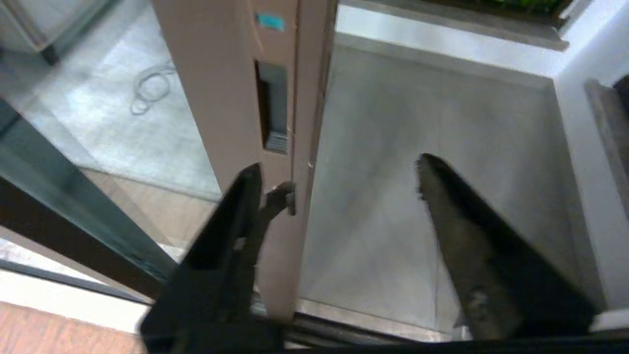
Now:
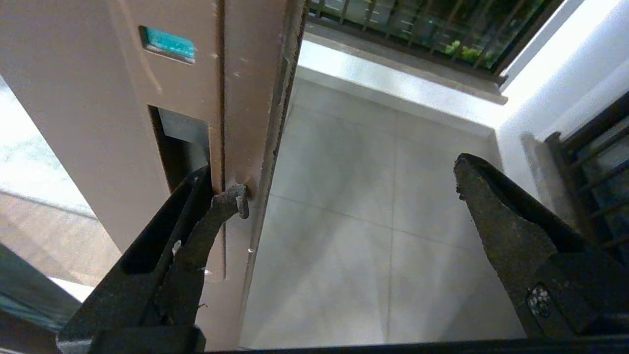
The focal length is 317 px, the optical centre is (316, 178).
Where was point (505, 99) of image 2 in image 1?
[565, 44]
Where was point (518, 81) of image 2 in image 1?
[580, 23]
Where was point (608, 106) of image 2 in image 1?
out of view
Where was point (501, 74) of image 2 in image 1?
[560, 16]
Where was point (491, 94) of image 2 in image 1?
[548, 40]
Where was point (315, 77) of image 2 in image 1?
[355, 42]
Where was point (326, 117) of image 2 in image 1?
[368, 82]
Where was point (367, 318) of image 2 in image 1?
[416, 273]
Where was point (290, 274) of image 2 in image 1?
[341, 232]
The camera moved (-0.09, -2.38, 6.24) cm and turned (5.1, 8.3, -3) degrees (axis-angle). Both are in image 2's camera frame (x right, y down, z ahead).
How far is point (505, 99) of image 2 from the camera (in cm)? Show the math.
Same point in image 1: (565, 44)
Lens distortion: small
Corrected for the turn = (565, 44) rotated by (-5.1, -8.3, 3) degrees = (497, 97)
Disparity in x = 497 - 505 = -8 px, too small to triangulate
Depth by eye ≈ 159.4 cm
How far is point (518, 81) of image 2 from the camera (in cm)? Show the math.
Same point in image 1: (580, 23)
Lens distortion: small
Corrected for the turn = (580, 23) rotated by (-5.1, -8.3, 3) degrees = (509, 81)
Disparity in x = 509 - 518 = -9 px, too small to triangulate
Depth by eye ≈ 152.4 cm
